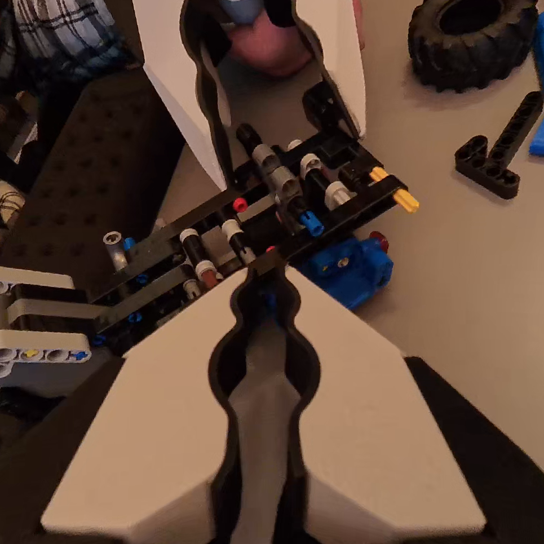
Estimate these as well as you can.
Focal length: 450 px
From where the picture was taken, the surface at (199, 419) is about 8 centimetres away.
From where the picture was taken, the surface at (477, 39) is about 21 centimetres away.
From where the picture was taken, the surface at (190, 398) is about 8 centimetres away.
From where the picture was taken, the surface at (310, 182) is about 17 centimetres away.
From where the picture was taken, the surface at (144, 446) is about 7 centimetres away.
